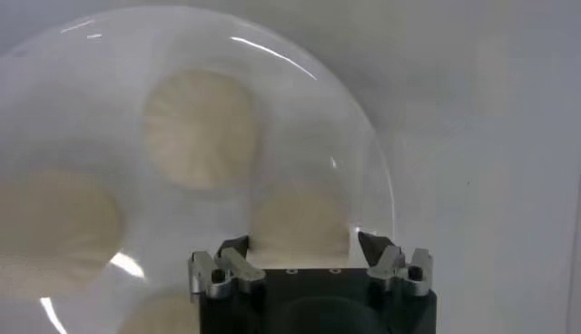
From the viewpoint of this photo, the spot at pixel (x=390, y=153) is 263 millimeters away.
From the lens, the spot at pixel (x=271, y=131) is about 229 millimeters away.
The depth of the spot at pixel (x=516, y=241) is 302 millimeters.
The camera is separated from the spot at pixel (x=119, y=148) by 206 millimeters.
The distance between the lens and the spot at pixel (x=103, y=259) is 205 millimeters.
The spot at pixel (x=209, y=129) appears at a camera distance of 219 millimeters.
